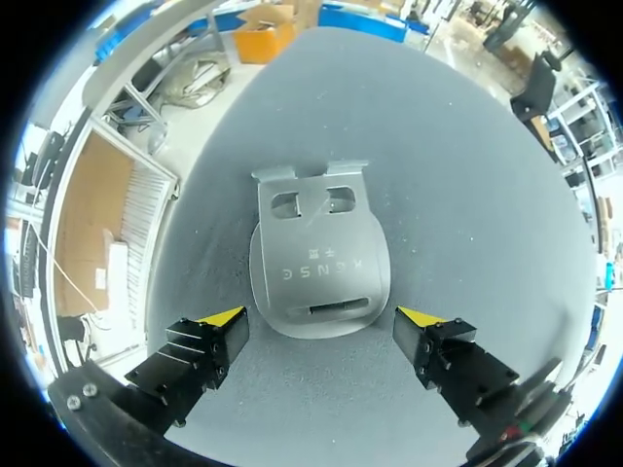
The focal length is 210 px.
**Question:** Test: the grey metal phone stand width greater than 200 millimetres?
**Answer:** No.

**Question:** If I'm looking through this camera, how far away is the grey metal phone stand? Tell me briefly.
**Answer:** The z-distance from the camera to the grey metal phone stand is 103 millimetres.

